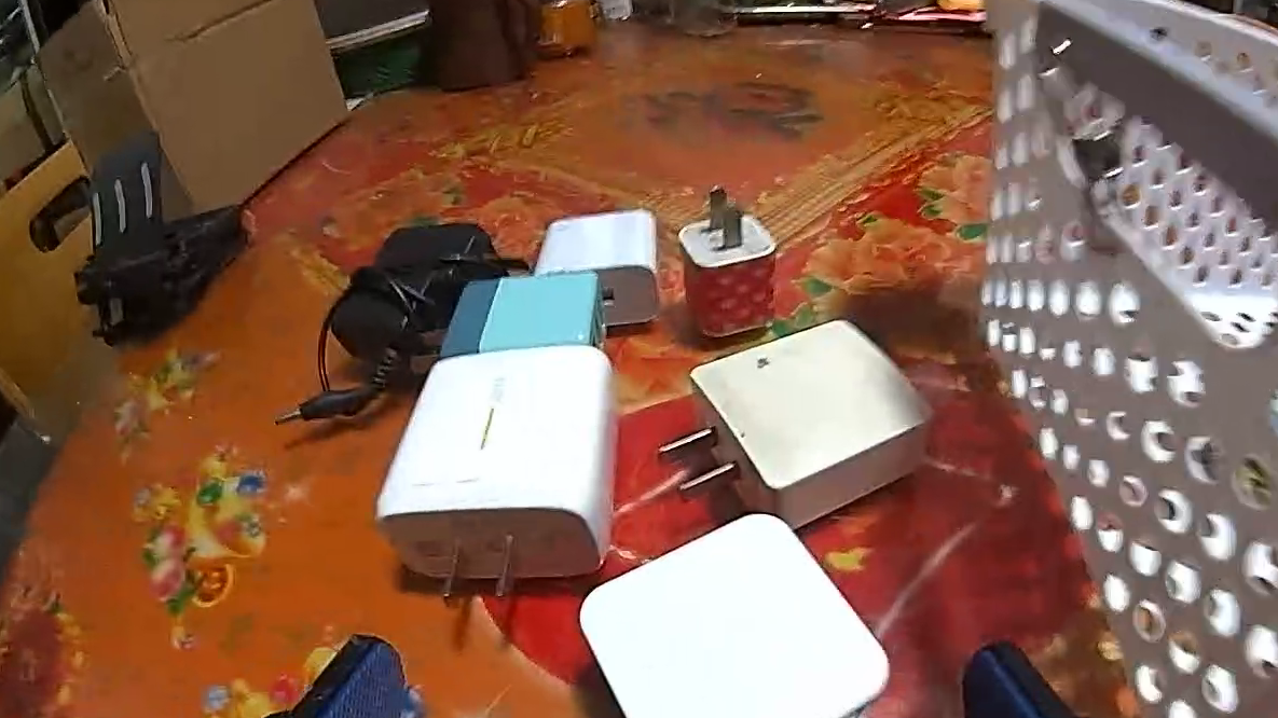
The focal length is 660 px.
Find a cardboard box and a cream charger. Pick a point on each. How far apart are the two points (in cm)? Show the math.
Cardboard box: pixel (204, 60), depth ≈ 30.8 cm
Cream charger: pixel (809, 416), depth ≈ 16.0 cm
Gap across the image ≈ 44.4 cm
Depth gap = 30.8 − 16.0 = 14.8 cm
Total distance = √(gap across the image² + depth gap²) = √(44.4² + 14.8²) = 46.8 cm
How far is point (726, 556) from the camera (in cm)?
12.6
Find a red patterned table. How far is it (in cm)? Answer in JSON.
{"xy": [765, 127], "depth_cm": 35.4}
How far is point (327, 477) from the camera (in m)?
0.199
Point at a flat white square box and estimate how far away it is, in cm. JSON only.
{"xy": [727, 650], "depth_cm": 11.3}
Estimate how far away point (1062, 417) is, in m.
0.145
